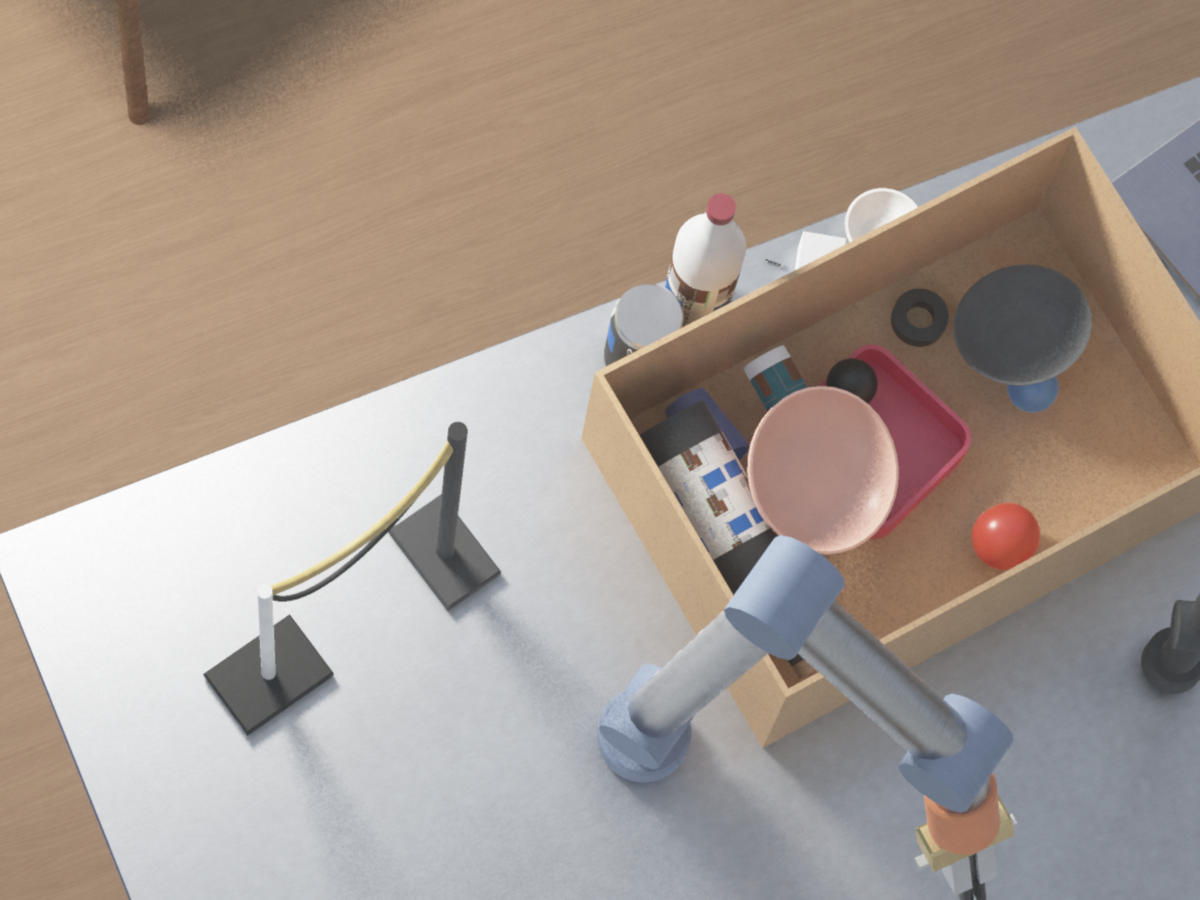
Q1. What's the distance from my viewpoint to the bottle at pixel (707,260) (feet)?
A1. 13.4

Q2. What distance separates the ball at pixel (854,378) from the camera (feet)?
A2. 13.8

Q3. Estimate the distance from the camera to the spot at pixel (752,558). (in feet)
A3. 13.4

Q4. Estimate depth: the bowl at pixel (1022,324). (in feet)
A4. 14.0

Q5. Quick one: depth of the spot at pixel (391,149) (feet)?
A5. 16.5

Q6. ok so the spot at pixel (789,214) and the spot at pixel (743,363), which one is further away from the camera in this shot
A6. spot at pixel (789,214)

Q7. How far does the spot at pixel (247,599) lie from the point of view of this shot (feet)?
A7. 13.7

